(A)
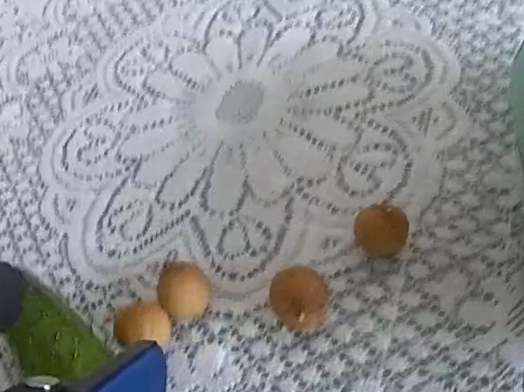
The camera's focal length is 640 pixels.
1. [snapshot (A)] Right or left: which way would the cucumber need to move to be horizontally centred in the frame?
right
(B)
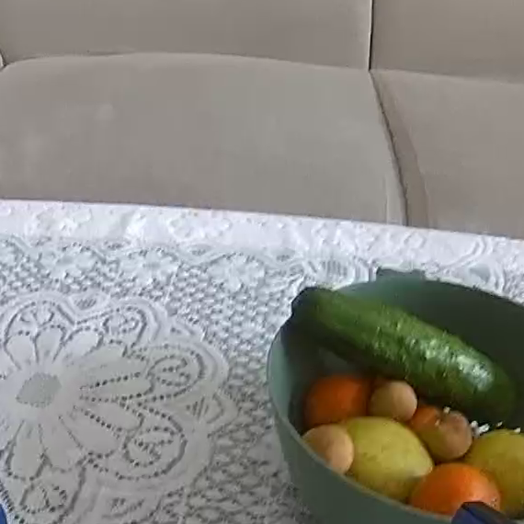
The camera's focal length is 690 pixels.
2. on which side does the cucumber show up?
right
